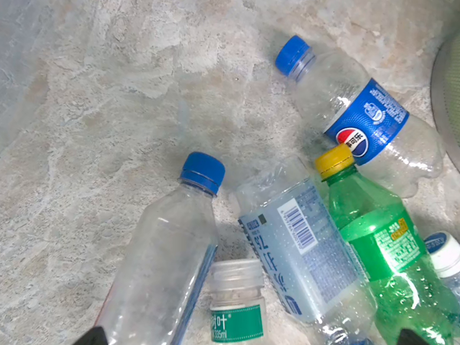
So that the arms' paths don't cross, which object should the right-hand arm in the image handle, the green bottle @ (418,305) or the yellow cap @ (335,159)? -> The green bottle.
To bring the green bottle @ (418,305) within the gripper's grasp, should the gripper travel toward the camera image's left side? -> No.
